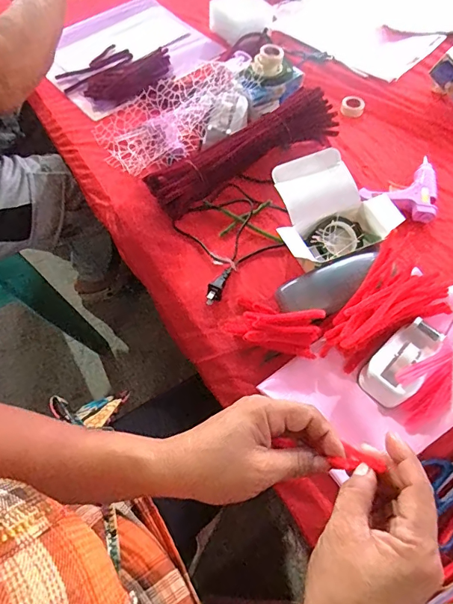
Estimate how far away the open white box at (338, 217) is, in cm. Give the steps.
Edges: (283, 242), (390, 199)
True span ≈ 15.1 cm
Apparent span = sqrt((390 - 283)^2 + (242 - 199)^2) = 115 px
Focal length ≈ 430 px
Distance = focal length * true span / apparent span = 430 * 15.1 / 115 = 56.5 cm
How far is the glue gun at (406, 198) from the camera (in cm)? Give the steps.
Edges: (362, 200), (432, 165)
True span ≈ 11.2 cm
Apparent span = sqrt((432 - 362)^2 + (200 - 165)^2) = 78 px
Distance = focal length * true span / apparent span = 430 * 11.2 / 78 = 61.7 cm
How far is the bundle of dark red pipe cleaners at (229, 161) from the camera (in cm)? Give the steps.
Edges: (156, 198), (331, 105)
True span ≈ 28.7 cm
Apparent span = sqrt((331 - 156)^2 + (198 - 105)^2) = 198 px
Distance = focal length * true span / apparent span = 430 * 28.7 / 198 = 62.3 cm
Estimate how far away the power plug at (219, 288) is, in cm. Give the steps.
Edges: (225, 269), (210, 305)
True span ≈ 4.9 cm
Apparent span = sqrt((225 - 210)^2 + (305 - 269)^2) = 39 px
Distance = focal length * true span / apparent span = 430 * 4.9 / 39 = 54.0 cm
